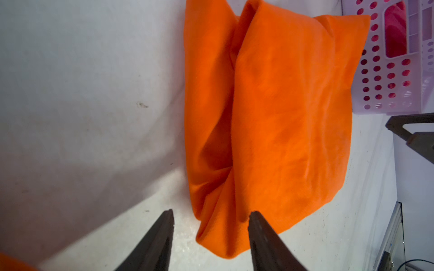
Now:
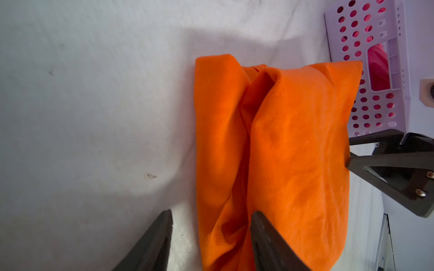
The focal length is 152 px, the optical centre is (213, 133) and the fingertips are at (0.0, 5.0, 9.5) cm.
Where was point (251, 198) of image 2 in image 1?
[232, 130]
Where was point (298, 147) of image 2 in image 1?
[281, 84]
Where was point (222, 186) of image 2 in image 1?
[206, 118]
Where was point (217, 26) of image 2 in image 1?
out of view
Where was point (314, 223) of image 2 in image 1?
[296, 164]
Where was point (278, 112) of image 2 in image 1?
[259, 43]
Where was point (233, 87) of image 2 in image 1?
[219, 23]
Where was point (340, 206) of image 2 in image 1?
[332, 162]
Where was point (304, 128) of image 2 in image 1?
[287, 64]
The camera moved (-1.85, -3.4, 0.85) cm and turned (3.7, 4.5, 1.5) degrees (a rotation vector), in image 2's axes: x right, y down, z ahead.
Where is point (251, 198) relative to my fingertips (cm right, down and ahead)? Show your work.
Same point in image 1: (232, 130)
Lens distortion: small
Corrected for the turn = (232, 130) rotated by (-3.7, -4.5, -1.5) degrees = (220, 139)
Shift in y = 139 - 198 = -59 px
Pixels from centre = 139 - 133 = 6 px
Depth = (focal length * move down - pixels from centre * move ahead) / shift = (152 * (-3.4) - 6 * 0.85) / (-59) = (-516.8 - 5.1) / (-59) = -521.9 / (-59) = 8.8 cm
Right of the camera: about 2.2 cm
Down from the camera: about 3.5 cm
Offset = (right, down, depth) - fingertips = (2.2, 3.5, 8.8) - (0.0, 5.0, 9.5) = (2.2, -1.5, -0.7) cm
Between the fingers? maybe
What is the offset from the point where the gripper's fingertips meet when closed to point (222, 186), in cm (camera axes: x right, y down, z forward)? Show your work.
Same point in image 1: (206, 118)
Lens distortion: small, but non-square pixels can throw off triangulation
Depth by eye: about 9.5 cm
Right of the camera: about 0.6 cm
Down from the camera: about 3.1 cm
Offset = (right, down, depth) - fingertips = (0.6, 3.1, 9.5) - (0.0, 5.0, 9.5) = (0.6, -1.9, 0.0) cm
Between the fingers? maybe
